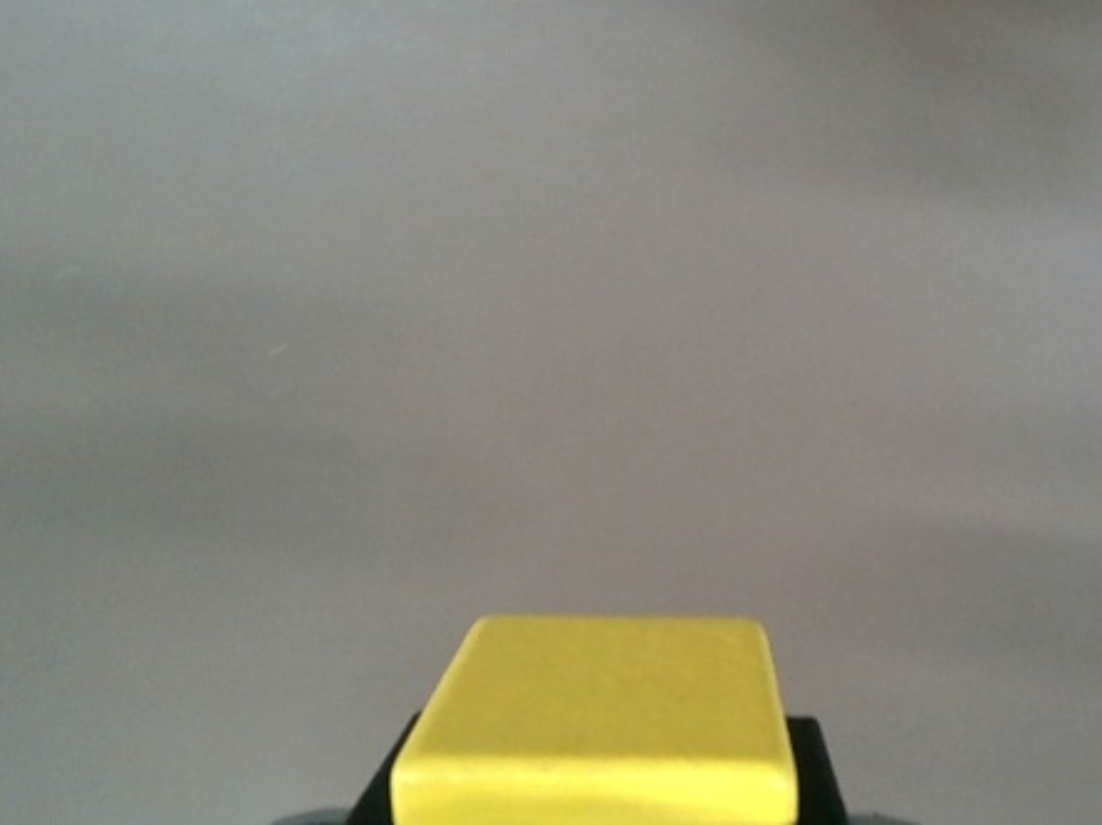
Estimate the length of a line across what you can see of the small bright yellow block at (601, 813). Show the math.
True span ≈ 5.1 cm
Edges: (394, 813), (793, 813)
Span in the image = 793 - 394 = 399 px
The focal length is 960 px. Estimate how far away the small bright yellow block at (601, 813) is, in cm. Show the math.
Depth = focal length * true span / span in the image = 960 * 5.1 / 399 = 12.3 cm
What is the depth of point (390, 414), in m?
0.435
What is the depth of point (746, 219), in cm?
40.4
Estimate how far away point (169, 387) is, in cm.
43.7
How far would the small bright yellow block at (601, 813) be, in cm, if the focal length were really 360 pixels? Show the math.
Depth = focal length * true span / span in the image = 360 * 5.1 / 399 = 4.6 cm
